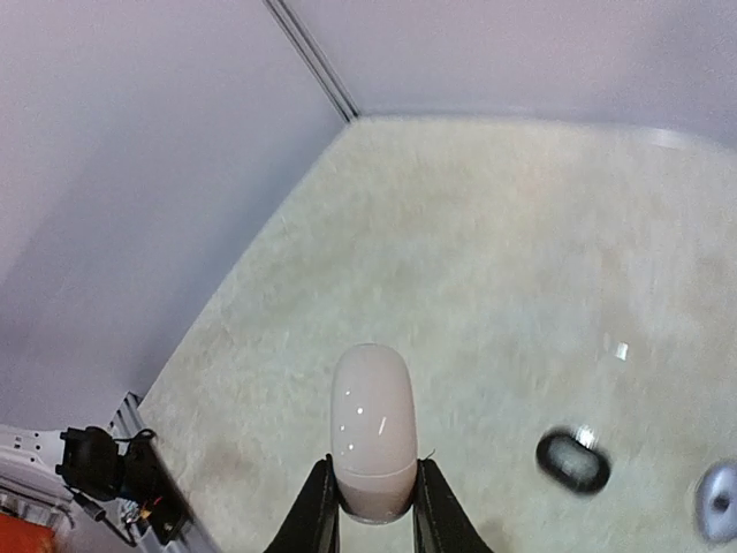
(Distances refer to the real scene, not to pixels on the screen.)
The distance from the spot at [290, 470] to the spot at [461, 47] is 62 cm.
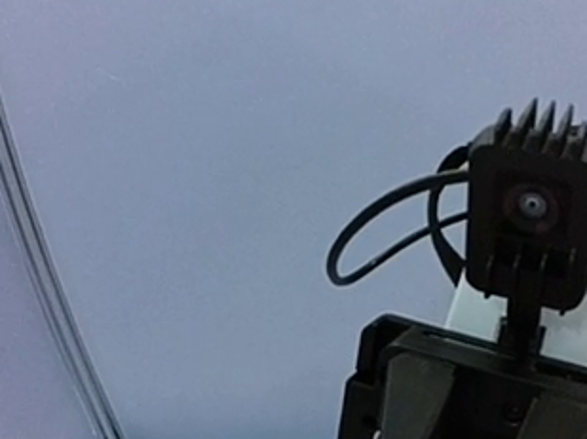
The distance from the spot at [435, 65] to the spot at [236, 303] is 43 cm.
